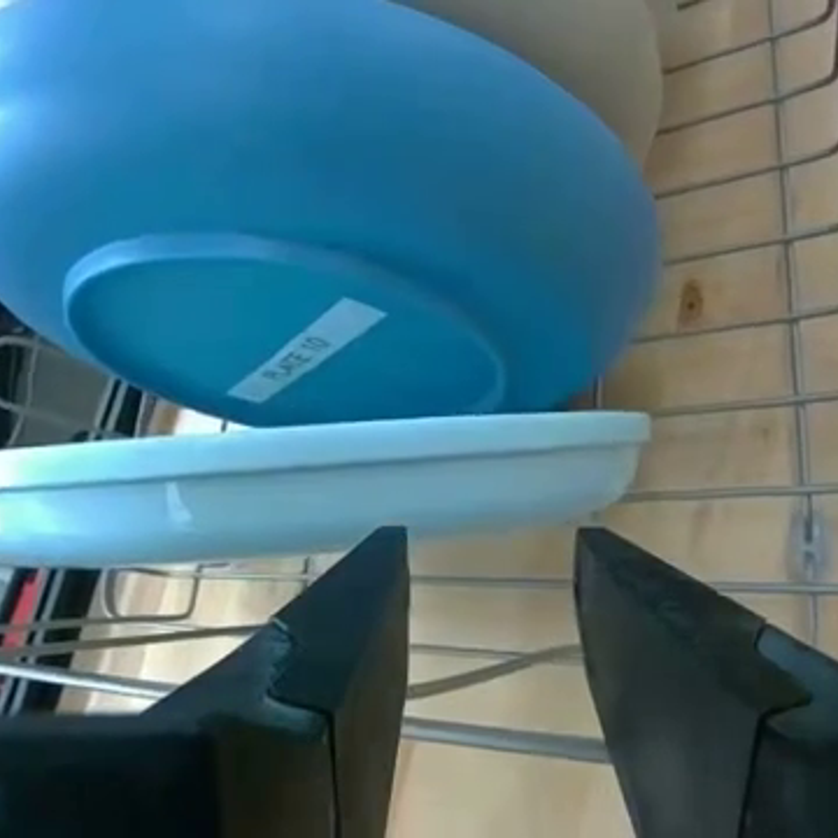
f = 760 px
Q1. how much sideways and how much vertical for the gripper to target the blue plate at <275, 194>
Reply in plain English.
A1. It needs 3.9 cm to the left and 4.8 cm up.

Q2. Where is the white plate at <275, 489> relative to my fingertips, in my own frame? Reply in plain English.
A2. It's 3.6 cm to the left, 0.1 cm up and 2.0 cm forward.

